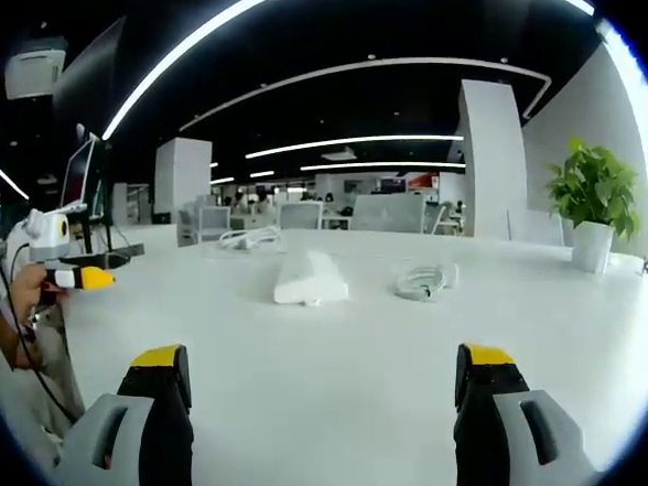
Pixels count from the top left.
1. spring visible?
Nope
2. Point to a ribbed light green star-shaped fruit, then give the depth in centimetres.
Not found
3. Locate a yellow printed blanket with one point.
No yellow printed blanket visible
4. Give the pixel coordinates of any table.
(x=324, y=348)
